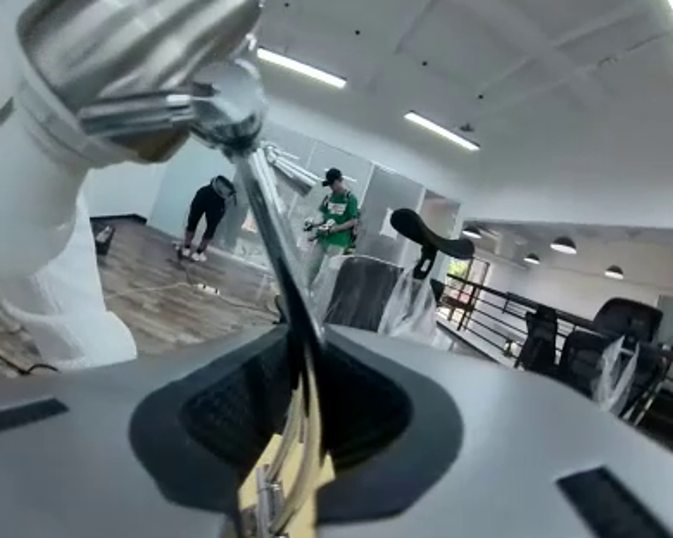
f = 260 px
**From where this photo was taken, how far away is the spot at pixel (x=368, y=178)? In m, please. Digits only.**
4.5

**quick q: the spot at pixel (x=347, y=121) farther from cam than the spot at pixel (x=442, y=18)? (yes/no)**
Yes

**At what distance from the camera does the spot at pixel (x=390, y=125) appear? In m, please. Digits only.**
4.4

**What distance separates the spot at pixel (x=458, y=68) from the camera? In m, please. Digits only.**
2.9

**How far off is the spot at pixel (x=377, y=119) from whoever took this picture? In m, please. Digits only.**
4.4

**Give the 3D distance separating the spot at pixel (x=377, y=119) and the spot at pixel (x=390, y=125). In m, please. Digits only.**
0.3

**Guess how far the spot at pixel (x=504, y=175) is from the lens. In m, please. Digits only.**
3.9

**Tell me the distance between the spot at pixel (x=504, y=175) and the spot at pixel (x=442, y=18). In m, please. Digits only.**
2.7

